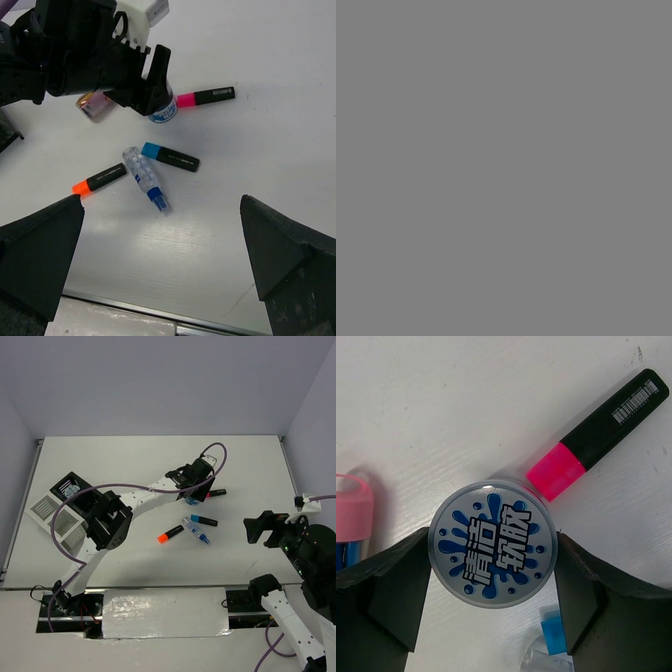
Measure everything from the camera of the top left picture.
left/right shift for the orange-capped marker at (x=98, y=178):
0.13 m to the left
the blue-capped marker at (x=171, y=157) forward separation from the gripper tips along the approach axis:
0.23 m
